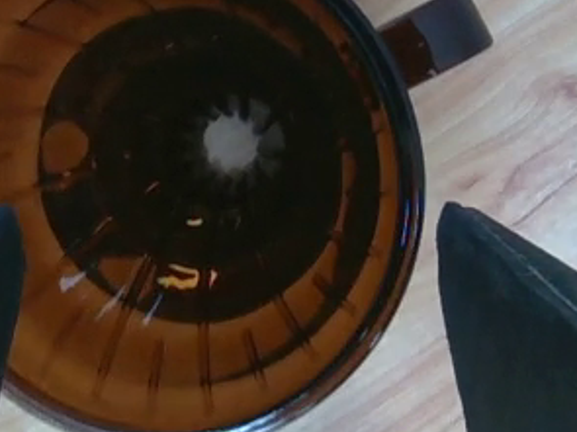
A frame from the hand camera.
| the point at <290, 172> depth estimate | 8.8 inches |
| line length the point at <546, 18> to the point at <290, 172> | 3.1 inches |
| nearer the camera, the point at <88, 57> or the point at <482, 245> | the point at <482, 245> |
